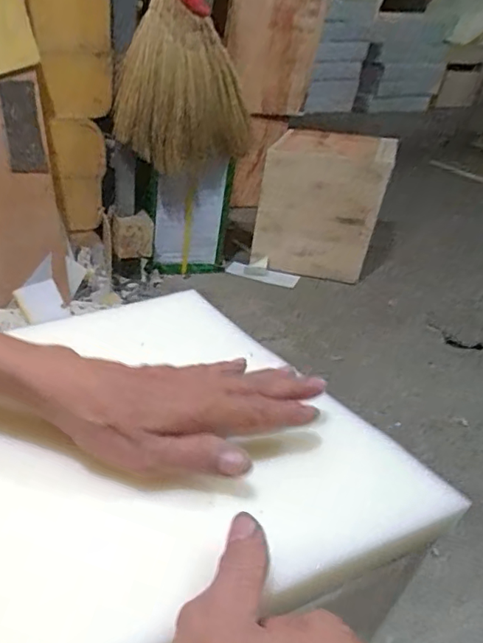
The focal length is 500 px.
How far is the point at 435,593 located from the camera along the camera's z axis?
65.1 cm

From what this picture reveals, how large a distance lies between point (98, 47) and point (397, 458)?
3.589 ft

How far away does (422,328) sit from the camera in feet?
4.467

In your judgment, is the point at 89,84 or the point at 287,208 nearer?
the point at 89,84

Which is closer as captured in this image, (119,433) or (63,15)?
(119,433)

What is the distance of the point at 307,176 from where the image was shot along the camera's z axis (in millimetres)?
1463

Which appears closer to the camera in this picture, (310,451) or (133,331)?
(310,451)

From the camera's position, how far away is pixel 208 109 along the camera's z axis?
1296mm

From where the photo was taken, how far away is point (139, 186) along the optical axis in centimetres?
130.2

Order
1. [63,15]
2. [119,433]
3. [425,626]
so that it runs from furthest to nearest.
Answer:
[63,15] → [425,626] → [119,433]

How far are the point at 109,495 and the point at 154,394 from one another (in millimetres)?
64

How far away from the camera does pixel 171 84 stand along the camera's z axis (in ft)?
3.915

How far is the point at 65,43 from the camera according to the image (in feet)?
3.668

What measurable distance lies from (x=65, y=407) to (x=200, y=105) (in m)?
1.139

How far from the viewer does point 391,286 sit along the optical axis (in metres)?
1.548

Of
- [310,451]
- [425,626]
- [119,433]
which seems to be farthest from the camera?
[425,626]

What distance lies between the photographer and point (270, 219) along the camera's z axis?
154.7cm

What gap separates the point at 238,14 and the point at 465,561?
197.6 centimetres

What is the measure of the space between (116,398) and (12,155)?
0.964 m

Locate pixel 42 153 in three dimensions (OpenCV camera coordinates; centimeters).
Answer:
(-43.0, -33.5, 108.9)

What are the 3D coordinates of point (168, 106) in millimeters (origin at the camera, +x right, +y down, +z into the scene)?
(-180, -437, 1205)

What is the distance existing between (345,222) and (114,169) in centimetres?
62.0

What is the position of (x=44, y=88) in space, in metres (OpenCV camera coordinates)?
(-0.420, -0.456, 1.099)
